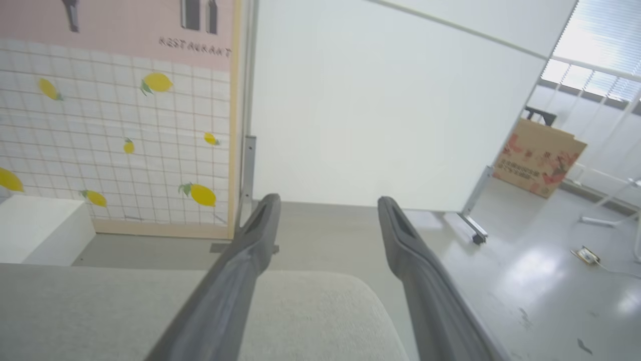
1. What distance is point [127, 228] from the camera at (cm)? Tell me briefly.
Around 85.4 cm.
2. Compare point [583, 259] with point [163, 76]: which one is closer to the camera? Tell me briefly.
point [163, 76]
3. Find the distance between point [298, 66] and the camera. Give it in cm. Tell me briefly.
84.2 cm.
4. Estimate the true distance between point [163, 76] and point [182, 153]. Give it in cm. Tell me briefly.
approx 22.0 cm
